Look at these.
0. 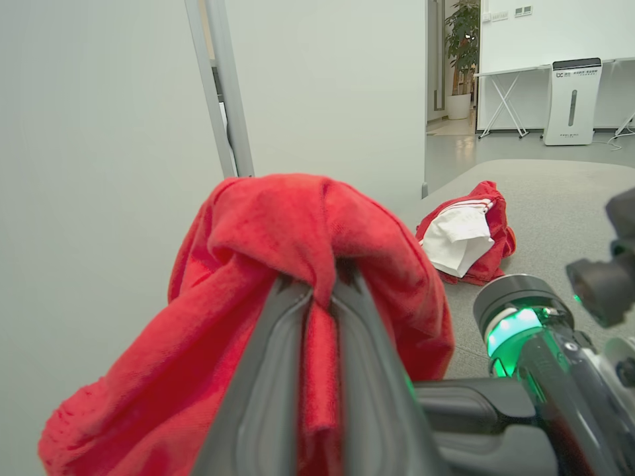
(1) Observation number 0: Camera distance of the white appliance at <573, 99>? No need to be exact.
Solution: 9 feet.
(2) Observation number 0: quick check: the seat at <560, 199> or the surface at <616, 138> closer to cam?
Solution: The seat at <560, 199>.
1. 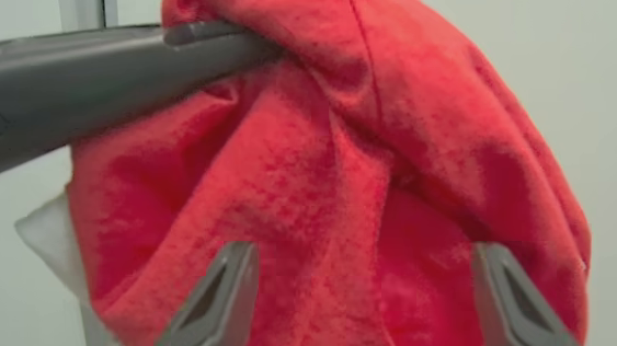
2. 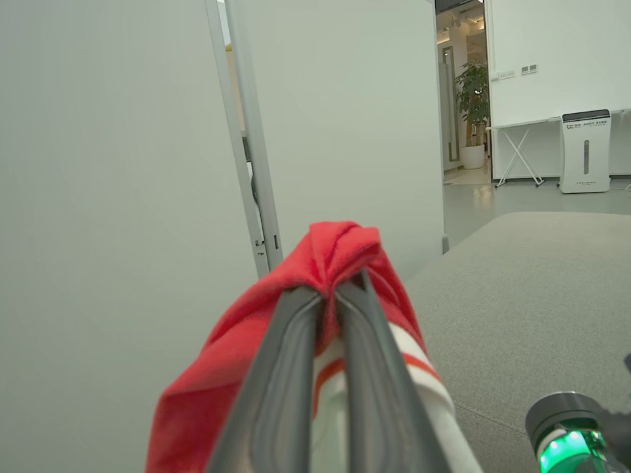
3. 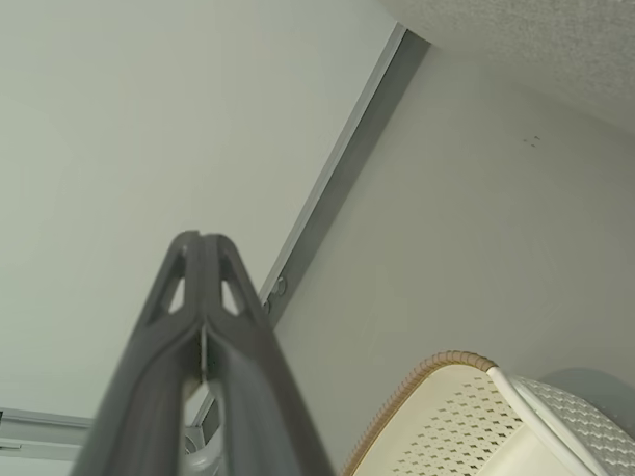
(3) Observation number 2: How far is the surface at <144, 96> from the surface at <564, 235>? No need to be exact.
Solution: 3 feet.
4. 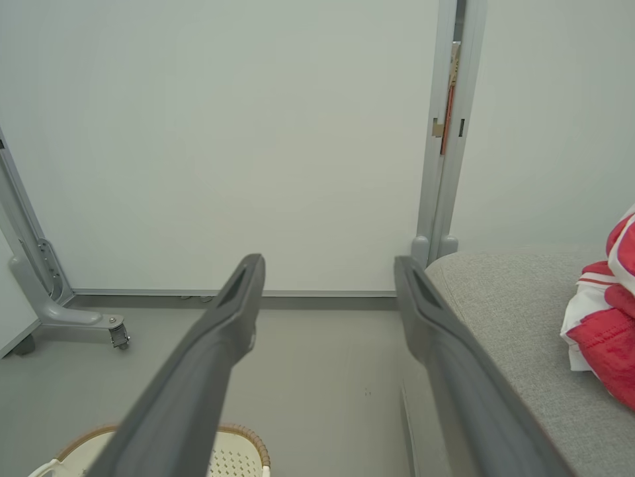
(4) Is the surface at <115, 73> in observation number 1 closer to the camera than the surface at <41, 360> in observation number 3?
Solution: Yes.
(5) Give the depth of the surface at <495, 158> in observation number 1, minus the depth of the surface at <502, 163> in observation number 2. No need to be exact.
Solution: -12 feet.
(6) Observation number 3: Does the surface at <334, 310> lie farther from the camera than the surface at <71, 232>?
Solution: Yes.
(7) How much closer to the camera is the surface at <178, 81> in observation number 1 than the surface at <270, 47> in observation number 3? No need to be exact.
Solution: 2 feet.
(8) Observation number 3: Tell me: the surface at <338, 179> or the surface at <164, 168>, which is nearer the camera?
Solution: The surface at <164, 168>.
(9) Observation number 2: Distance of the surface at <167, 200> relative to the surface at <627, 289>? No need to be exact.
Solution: 3 feet.
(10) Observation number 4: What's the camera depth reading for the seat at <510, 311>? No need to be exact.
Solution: 1 foot.
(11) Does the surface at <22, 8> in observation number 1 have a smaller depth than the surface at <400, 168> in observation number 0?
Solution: Yes.
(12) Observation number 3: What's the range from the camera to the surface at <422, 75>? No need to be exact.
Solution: 3 feet.
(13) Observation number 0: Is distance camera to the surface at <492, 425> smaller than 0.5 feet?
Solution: Yes.
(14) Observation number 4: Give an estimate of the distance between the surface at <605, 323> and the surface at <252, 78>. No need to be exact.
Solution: 2 feet.
